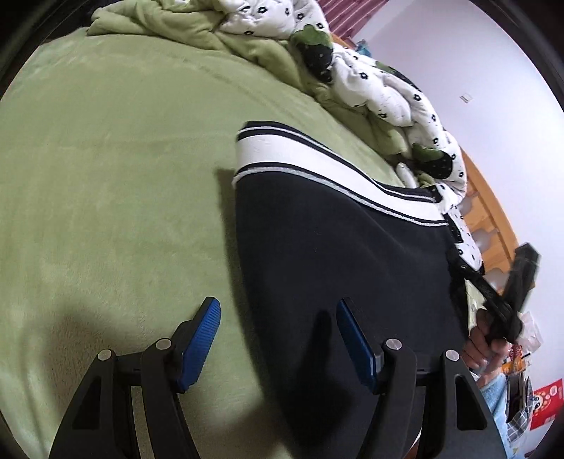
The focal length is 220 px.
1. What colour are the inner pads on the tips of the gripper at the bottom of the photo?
The inner pads are blue.
2. Does the point at (258, 370) appear closer to the camera than the point at (378, 84) in this picture?
Yes
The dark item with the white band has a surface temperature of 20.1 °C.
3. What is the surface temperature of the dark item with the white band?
20.1 °C
4. What distance separates the point at (377, 88) from the camera?
About 0.426 meters
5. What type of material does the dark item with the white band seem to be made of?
Fabric
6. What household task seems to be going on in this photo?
Folding laundry
7. Is the green bed cover near (105, 176) set back farther from the camera than the point at (192, 134)?
No
8. Would the point at (126, 332) be farther from the viewpoint than the point at (125, 127)?
No
